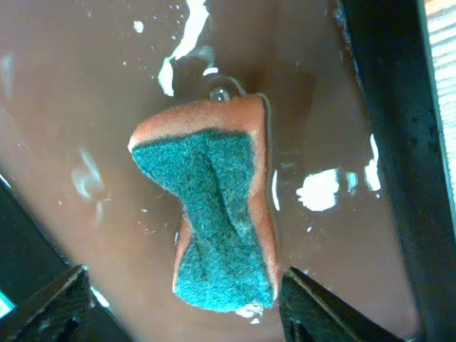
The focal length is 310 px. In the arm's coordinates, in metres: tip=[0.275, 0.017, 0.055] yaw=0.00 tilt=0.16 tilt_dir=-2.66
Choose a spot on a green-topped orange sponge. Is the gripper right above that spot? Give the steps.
Green-topped orange sponge: at (214, 214)
Spot straight below the gripper: (192, 234)
Offset right in the picture ≈ 0.007 m
Offset up in the picture ≈ 0.011 m
Picture right, in the arm's axes = (cos(yaw), sin(yaw)) = (cos(0.00), sin(0.00)) = (1.000, 0.000)
Picture up, in the arm's axes = (-sin(yaw), cos(yaw)) = (0.000, 1.000)
Move = offset right × picture right + offset up × picture up = 0.007 × (1.000, 0.000) + 0.011 × (0.000, 1.000) = (0.007, 0.011) m
Goal = tip + move = (0.275, 0.017) + (0.007, 0.011) = (0.282, 0.028) m
Length of the move = √(0.007² + 0.011²) = 0.013 m
Lined up (within 0.02 m)? 0.013 < 0.02, so yes
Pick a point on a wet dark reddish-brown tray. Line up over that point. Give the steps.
Wet dark reddish-brown tray: at (72, 113)
Spot straight below the gripper: (192, 234)
Offset right in the picture ≈ -0.061 m
Offset up in the picture ≈ 0.031 m
Picture right, in the arm's axes = (cos(yaw), sin(yaw)) = (cos(0.00), sin(0.00)) = (1.000, 0.000)
Picture up, in the arm's axes = (-sin(yaw), cos(yaw)) = (0.000, 1.000)
Move = offset right × picture right + offset up × picture up = -0.061 × (1.000, 0.000) + 0.031 × (0.000, 1.000) = (-0.061, 0.031) m
Goal = tip + move = (0.275, 0.017) + (-0.061, 0.031) = (0.214, 0.048) m
Length of the move = √((-0.061)² + 0.031²) = 0.068 m
Lined up already (within 0.02 m)? 0.068 ≥ 0.02, so no
